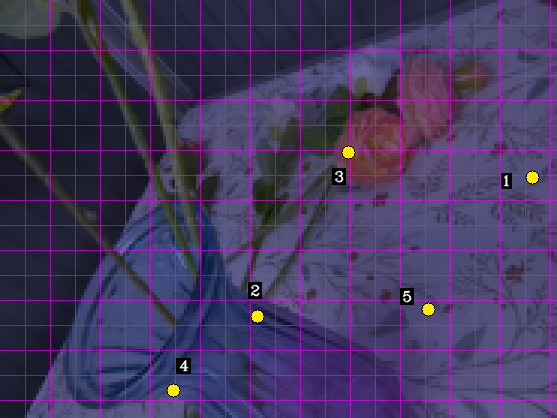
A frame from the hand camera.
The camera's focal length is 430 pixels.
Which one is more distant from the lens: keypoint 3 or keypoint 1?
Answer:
keypoint 3
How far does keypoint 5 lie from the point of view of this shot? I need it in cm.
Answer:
35.0 centimetres
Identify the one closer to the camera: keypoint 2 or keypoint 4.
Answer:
keypoint 4
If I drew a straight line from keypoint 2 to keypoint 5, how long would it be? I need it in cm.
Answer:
17.9 centimetres
